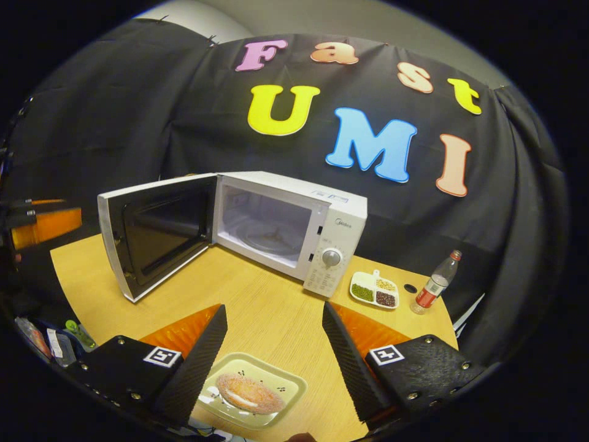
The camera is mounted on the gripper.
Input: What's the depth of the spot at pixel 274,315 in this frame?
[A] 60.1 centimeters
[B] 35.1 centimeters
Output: [B]
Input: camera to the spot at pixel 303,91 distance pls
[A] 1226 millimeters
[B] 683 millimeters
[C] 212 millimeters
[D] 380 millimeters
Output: [B]
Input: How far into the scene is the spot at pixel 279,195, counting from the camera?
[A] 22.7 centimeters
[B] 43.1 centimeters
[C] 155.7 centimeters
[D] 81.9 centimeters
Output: [B]
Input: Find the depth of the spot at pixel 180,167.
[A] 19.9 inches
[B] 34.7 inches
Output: [B]
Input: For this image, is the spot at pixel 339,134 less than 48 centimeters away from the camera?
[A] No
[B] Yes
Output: [A]
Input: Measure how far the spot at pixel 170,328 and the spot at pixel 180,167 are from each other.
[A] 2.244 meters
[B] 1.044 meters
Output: [B]
